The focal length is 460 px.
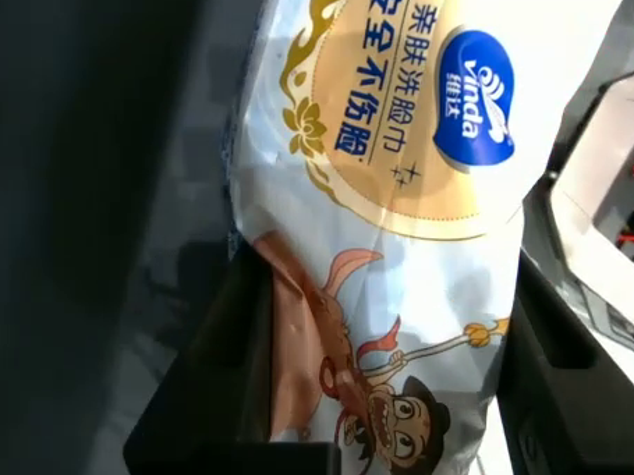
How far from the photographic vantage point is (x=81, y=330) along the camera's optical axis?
248 mm

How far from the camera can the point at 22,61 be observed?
0.805 ft

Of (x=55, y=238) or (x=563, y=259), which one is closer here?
(x=55, y=238)

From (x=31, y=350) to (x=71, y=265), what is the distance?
0.172 ft

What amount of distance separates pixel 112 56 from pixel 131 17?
0.022 m

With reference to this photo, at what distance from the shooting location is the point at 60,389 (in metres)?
0.250

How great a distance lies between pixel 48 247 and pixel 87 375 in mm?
71

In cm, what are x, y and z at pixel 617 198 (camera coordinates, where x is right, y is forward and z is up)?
(52.6, 76.5, 6.8)

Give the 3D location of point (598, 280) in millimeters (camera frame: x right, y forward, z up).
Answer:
(494, 768, -76)

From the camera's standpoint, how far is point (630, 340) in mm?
805

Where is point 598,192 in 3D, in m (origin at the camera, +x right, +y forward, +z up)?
(0.484, 0.756, 0.077)

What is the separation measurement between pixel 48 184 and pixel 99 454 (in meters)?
0.147

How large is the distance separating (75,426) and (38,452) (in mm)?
28

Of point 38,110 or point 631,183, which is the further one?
point 631,183

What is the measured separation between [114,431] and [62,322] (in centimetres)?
6.5

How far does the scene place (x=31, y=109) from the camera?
245 millimetres

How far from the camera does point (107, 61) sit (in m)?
0.239

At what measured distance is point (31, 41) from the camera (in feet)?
0.800

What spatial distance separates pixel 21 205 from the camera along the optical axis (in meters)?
0.248

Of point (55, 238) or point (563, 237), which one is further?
point (563, 237)

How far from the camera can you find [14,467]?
0.843ft
